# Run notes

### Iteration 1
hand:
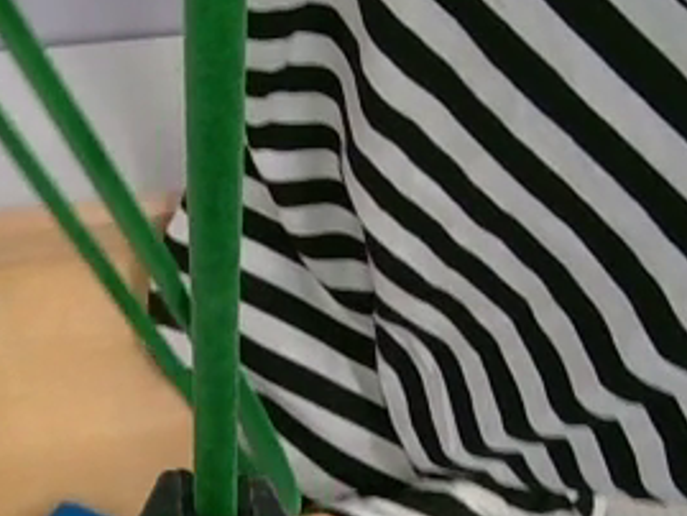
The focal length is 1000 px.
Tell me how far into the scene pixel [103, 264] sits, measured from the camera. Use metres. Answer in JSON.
{"value_m": 0.646}
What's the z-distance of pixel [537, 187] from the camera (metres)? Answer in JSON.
{"value_m": 0.439}
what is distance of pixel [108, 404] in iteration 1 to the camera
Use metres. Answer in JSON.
{"value_m": 0.611}

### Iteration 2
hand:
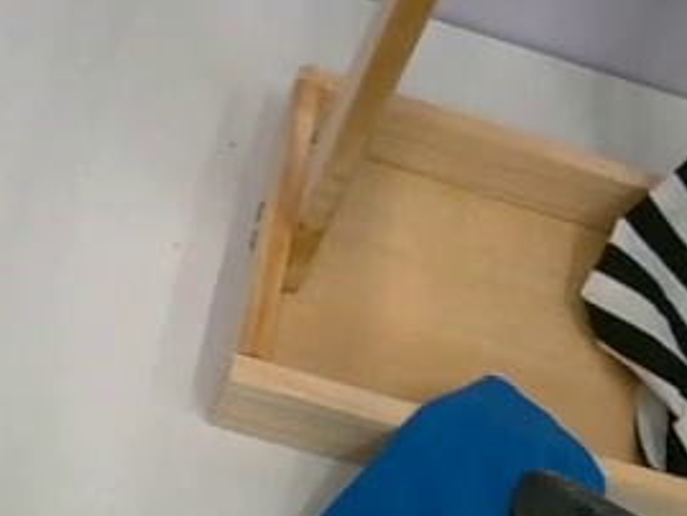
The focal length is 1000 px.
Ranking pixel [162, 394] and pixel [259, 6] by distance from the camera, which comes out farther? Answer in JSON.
{"value": "pixel [259, 6]"}
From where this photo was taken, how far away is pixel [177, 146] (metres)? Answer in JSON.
{"value_m": 0.629}
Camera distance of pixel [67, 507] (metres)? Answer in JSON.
{"value_m": 0.469}
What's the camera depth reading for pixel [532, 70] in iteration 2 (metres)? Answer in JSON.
{"value_m": 0.788}

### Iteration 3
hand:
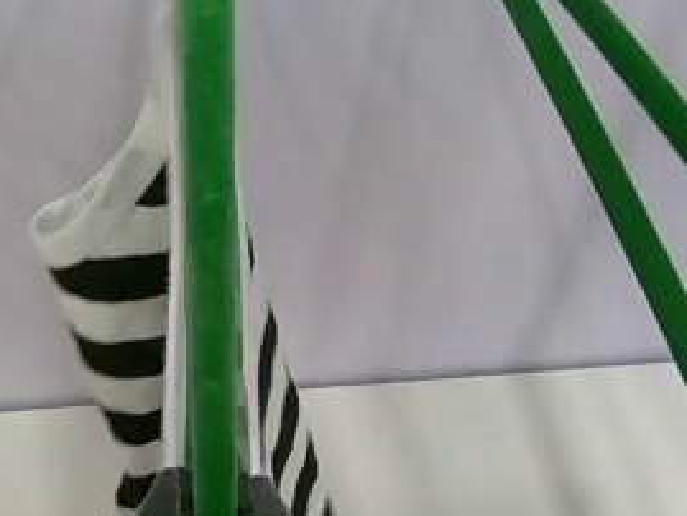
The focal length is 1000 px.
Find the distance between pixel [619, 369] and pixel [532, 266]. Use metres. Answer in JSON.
{"value_m": 0.144}
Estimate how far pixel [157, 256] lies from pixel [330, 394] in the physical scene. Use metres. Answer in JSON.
{"value_m": 0.393}
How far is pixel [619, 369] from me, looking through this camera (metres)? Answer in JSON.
{"value_m": 0.716}
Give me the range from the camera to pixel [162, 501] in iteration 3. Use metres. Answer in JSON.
{"value_m": 0.127}
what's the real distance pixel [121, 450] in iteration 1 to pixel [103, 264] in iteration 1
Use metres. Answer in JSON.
{"value_m": 0.125}
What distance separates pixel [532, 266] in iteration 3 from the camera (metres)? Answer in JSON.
{"value_m": 0.620}
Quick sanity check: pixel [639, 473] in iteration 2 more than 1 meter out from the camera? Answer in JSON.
{"value": false}
